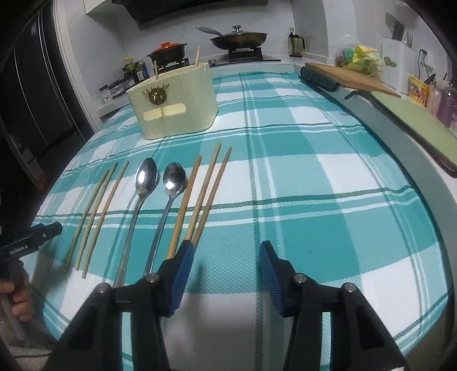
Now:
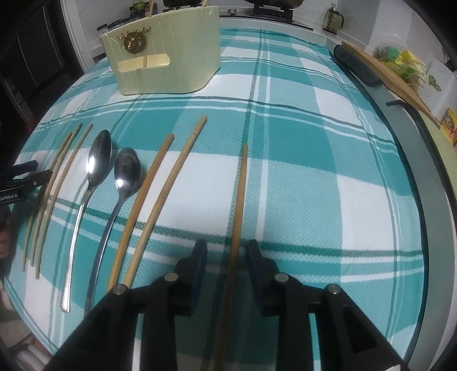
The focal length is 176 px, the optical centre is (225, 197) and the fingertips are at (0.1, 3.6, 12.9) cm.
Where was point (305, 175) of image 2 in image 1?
[294, 159]
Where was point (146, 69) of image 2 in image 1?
[167, 116]
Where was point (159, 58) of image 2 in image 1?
[177, 107]
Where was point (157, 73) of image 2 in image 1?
[176, 119]
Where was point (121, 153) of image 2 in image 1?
[169, 166]
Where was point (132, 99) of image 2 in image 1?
[158, 141]
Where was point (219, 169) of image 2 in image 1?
[237, 168]
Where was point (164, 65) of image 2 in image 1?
[181, 112]
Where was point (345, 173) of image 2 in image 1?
[322, 152]
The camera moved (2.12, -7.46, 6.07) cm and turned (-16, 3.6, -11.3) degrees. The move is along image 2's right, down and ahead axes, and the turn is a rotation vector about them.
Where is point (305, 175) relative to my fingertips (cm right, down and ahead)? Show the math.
In image 1: (294, 159)
Lens distortion: small
Corrected for the turn = (294, 159) rotated by (16, -3.6, 11.3) degrees = (299, 120)
Shift in y = 120 − 175 = -55 px
Pixels from centre = 120 − 197 = -77 px
Depth = (focal length × move down − pixels from centre × move ahead) ÷ shift = (176 × (-7.46) − (-77) × 6.07) ÷ (-55) = (-1312.96 − (-467.39)) ÷ (-55) = -845.57 ÷ (-55) = 15.4 cm
Right of the camera ≈ 7.5 cm
Down from the camera ≈ -2.0 cm
Offset = (right, down, depth) − fingertips = (7.5, -2.0, 15.4) − (0.1, 3.6, 12.9) = (7.4, -5.6, 2.5) cm
Would closing now pinch that exact spot? no
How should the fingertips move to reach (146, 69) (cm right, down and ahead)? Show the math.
In image 1: (167, 116)
Lens distortion: too large to triangulate
Depth ≈ 17.6 cm
Right of the camera ≈ -10.9 cm
Down from the camera ≈ -17.6 cm
Offset = (right, down, depth) − fingertips = (-10.9, -17.6, 17.6) − (0.1, 3.6, 12.9) = (-11.0, -21.2, 4.7) cm
Would closing now pinch that exact spot? no
